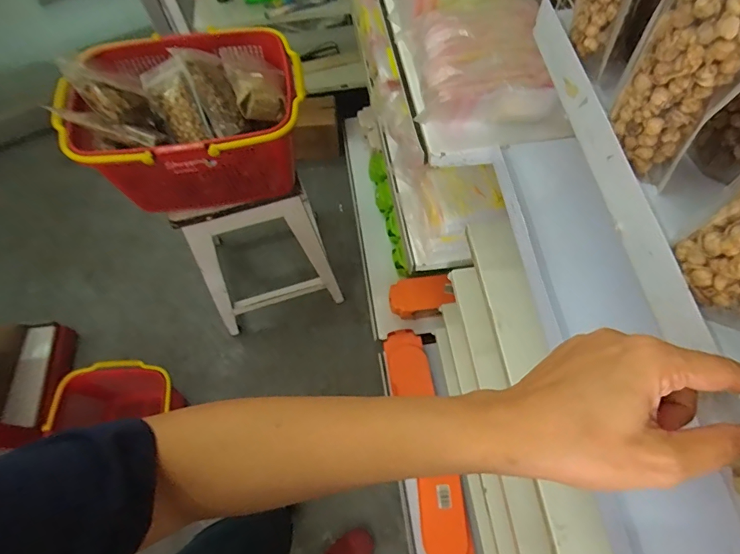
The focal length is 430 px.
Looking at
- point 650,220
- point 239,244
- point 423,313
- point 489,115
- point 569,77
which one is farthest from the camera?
point 239,244

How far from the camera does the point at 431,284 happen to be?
132.1 centimetres

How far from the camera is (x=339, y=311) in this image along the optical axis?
1.506 m

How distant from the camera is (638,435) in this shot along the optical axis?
0.197 m

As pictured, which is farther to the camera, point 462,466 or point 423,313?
point 423,313

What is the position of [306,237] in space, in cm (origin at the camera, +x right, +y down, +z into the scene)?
(-17.3, -10.6, 116.8)

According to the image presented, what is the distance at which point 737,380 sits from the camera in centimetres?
21.0

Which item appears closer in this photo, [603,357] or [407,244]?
[603,357]

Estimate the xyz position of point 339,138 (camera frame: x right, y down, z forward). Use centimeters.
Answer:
(-12.9, -57.8, 181.1)

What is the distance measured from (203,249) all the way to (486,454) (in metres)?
0.981

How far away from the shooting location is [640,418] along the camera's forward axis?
20.0cm

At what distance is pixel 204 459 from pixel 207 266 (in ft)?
3.077

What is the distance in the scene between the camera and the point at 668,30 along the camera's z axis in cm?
23.8

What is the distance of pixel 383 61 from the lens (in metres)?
1.001

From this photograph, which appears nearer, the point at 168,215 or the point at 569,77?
the point at 569,77

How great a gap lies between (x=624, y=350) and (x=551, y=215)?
40.3 cm

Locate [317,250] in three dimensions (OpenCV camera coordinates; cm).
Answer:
(-15.0, -7.5, 124.6)

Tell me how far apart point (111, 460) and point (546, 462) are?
234mm

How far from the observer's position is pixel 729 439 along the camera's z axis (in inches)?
8.02

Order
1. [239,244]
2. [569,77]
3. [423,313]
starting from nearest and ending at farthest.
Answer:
1. [569,77]
2. [423,313]
3. [239,244]

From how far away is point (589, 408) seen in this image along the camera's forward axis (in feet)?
0.656

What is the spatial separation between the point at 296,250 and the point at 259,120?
0.793 meters

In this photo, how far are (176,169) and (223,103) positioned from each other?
148mm
